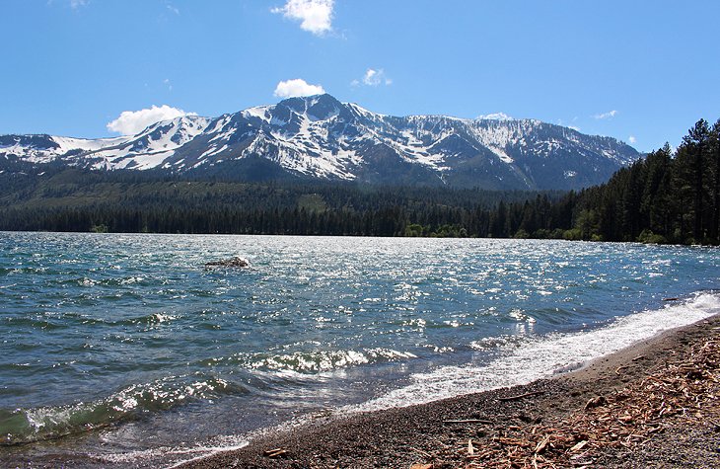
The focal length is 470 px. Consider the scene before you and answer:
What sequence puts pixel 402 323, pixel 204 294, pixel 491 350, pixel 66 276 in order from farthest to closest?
pixel 66 276, pixel 204 294, pixel 402 323, pixel 491 350

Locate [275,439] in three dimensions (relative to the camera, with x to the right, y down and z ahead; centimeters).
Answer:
(-187, 455, 1038)

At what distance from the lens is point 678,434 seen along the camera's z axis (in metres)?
8.08

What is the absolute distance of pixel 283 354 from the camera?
1792 centimetres

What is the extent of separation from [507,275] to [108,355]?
1543 inches

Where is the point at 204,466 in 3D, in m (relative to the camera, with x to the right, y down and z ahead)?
(-2.97, 4.44, 8.96)

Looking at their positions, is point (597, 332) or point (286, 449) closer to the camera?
point (286, 449)

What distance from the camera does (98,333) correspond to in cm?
2141

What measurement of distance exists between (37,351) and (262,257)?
61.1 metres

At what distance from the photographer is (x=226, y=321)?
24609mm

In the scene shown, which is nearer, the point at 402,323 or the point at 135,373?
the point at 135,373

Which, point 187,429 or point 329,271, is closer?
point 187,429

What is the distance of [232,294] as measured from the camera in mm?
34375

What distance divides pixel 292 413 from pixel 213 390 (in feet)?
10.4

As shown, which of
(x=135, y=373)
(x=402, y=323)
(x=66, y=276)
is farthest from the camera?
(x=66, y=276)

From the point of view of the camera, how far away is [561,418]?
10281 mm

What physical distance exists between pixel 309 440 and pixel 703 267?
190 ft

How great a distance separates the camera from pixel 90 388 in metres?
14.1

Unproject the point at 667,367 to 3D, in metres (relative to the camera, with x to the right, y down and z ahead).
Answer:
(8.89, 3.85, 13.55)

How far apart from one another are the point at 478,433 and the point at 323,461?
3226 mm

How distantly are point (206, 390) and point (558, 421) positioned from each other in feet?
32.3

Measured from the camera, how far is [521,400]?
11930 millimetres

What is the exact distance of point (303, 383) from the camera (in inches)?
590
